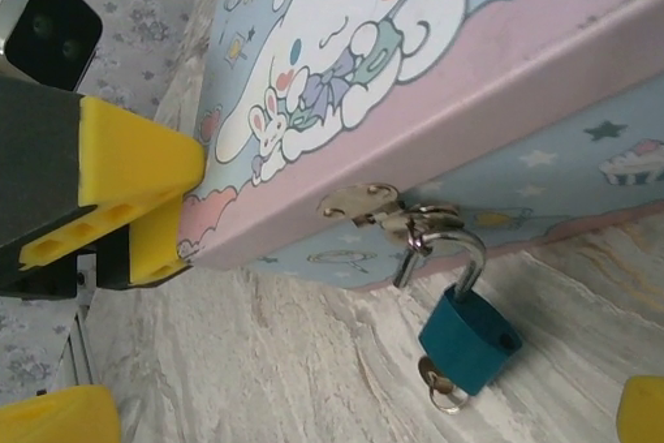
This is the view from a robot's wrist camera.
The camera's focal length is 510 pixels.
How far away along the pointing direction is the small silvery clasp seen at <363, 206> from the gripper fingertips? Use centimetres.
Estimated 3.4 centimetres.
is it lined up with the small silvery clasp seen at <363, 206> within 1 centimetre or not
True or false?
False
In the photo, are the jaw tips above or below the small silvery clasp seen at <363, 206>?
In the photo, the jaw tips are below the small silvery clasp seen at <363, 206>.
